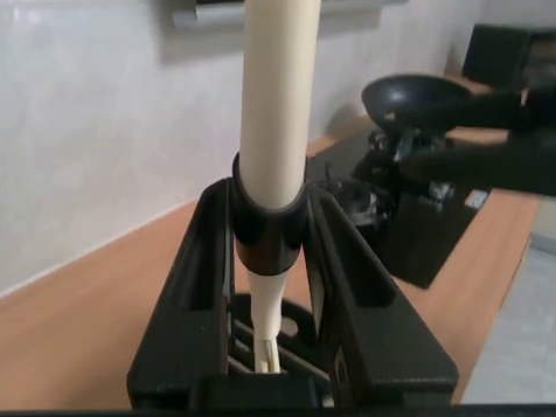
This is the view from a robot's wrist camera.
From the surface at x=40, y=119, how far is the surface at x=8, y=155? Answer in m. 0.067 metres
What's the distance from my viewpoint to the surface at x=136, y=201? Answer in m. 0.711 metres
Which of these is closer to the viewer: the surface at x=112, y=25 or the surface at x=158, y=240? the surface at x=112, y=25
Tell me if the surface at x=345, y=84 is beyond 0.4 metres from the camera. yep
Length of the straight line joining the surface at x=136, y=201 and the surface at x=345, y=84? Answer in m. 0.614 metres
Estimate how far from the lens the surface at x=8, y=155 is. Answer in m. 0.493 metres
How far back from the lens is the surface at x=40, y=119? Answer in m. 0.511 metres
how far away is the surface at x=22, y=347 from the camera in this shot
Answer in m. 0.452 metres
